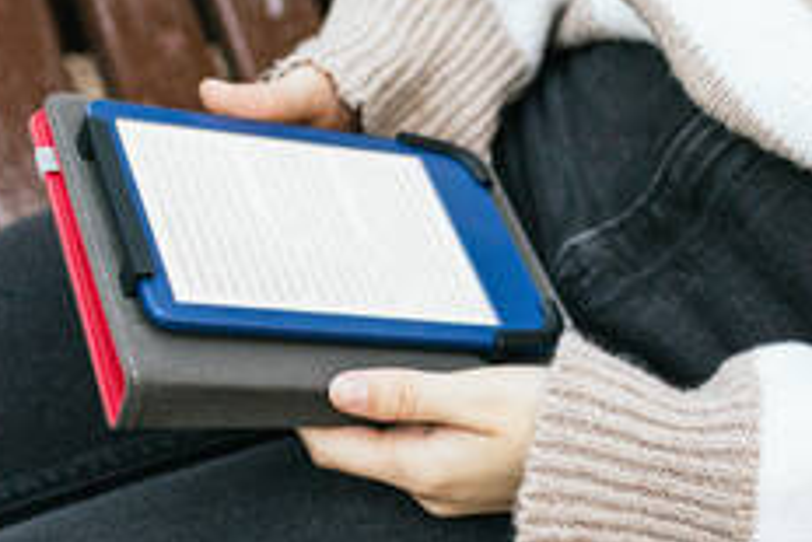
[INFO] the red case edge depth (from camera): 28.5 inches
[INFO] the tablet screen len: 4.8 inches
